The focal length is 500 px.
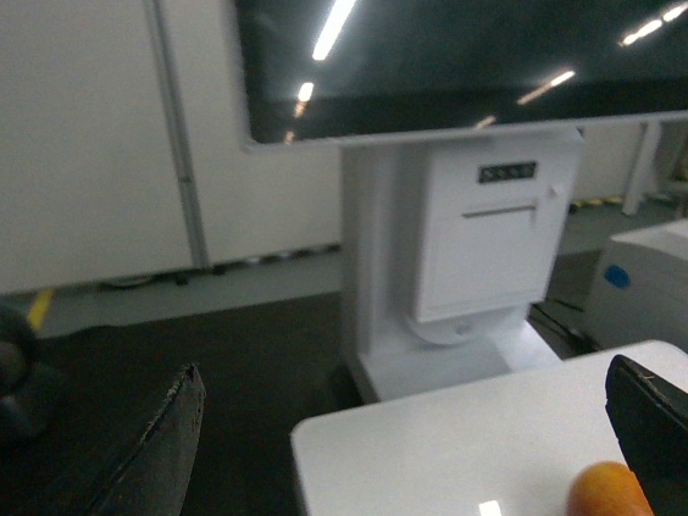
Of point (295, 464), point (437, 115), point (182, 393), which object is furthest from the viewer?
point (295, 464)

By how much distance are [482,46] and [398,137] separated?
67 millimetres

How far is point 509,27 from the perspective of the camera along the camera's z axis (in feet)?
0.899

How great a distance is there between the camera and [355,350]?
47.4cm

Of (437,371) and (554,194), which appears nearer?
(554,194)

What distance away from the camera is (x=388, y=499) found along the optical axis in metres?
0.305

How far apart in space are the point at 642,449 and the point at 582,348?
521 mm

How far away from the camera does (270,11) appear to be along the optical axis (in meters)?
0.245

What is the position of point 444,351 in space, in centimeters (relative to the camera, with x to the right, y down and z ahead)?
(9.7, 9.1, 46.6)

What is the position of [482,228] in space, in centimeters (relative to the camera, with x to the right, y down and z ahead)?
(10.5, -2.2, 37.0)

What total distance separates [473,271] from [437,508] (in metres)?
0.177

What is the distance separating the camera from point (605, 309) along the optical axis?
52.6 centimetres

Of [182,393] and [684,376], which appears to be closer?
[182,393]

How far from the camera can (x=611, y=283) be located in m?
0.511

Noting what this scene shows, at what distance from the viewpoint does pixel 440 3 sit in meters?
0.261

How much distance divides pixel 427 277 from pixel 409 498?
6.21 inches

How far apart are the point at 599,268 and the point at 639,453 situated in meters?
0.500

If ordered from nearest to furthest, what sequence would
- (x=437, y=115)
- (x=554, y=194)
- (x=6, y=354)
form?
1. (x=437, y=115)
2. (x=554, y=194)
3. (x=6, y=354)

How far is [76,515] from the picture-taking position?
6.4 cm

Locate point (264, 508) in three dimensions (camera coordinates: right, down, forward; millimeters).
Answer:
(-64, 203, 389)

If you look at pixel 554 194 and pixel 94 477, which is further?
pixel 554 194

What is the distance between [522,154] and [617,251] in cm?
23.0

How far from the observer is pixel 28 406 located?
462mm
